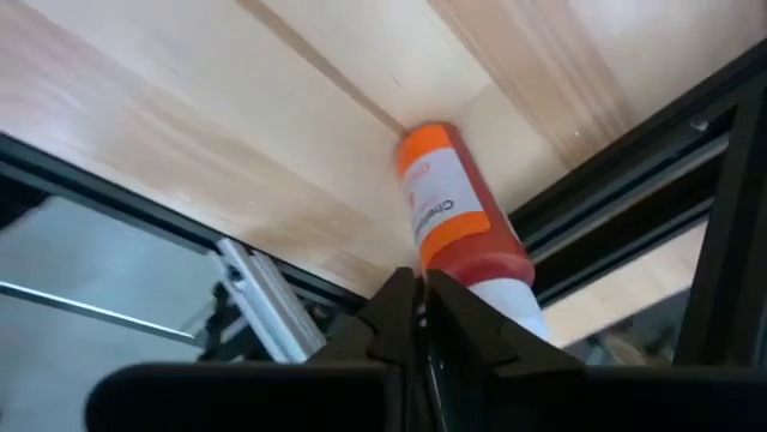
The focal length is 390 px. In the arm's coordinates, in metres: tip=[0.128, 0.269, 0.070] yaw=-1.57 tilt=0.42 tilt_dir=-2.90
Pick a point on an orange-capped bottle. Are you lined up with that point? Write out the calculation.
Orange-capped bottle: at (456, 222)
Spot straight below the gripper: (387, 122)
Gap right in the image ~ 0.016 m
Gap up in the image ~ -0.001 m
Image right, in the arm's axes = (cos(yaw), sin(yaw)) = (cos(-1.57), sin(-1.57)) = (0.001, -1.000)
Image up, in the arm's axes = (-sin(yaw), cos(yaw)) = (1.000, 0.001)
Move = gap right * image right + gap up * image up = 0.016 * (0.001, -1.000) + (-0.001) * (1.000, 0.001) = (-0.001, -0.016) m
New position = tip + move = (0.128, 0.269) + (-0.001, -0.016) = (0.127, 0.253) m
Distance to move = sqrt((-0.001)**2 + (-0.016)**2) = 0.016 m
Lined up (within 0.02 m)? 0.016 < 0.02, so yes
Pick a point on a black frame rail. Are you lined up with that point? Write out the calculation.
Black frame rail: at (623, 180)
Spot straight below the gripper: (387, 122)
Gap right in the image ~ 0.115 m
Gap up in the image ~ -0.029 m
Image right, in the arm's axes = (cos(yaw), sin(yaw)) = (cos(-1.57), sin(-1.57)) = (0.001, -1.000)
Image up, in the arm's axes = (-sin(yaw), cos(yaw)) = (1.000, 0.001)
Move = gap right * image right + gap up * image up = 0.115 * (0.001, -1.000) + (-0.029) * (1.000, 0.001) = (-0.029, -0.115) m
New position = tip + move = (0.128, 0.269) + (-0.029, -0.115) = (0.099, 0.154) m
Distance to move = sqrt((-0.029)**2 + (-0.115)**2) = 0.119 m
Lined up (within 0.02 m)? 0.119 >= 0.02, so no
